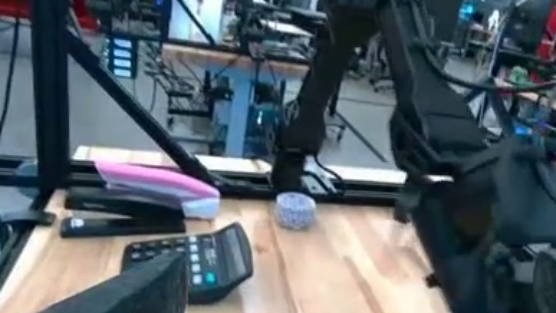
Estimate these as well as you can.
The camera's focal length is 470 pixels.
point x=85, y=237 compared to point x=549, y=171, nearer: point x=549, y=171
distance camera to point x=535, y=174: 0.316 meters
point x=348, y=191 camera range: 0.849 meters
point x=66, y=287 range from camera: 0.523 meters
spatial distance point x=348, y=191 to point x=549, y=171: 0.537 meters
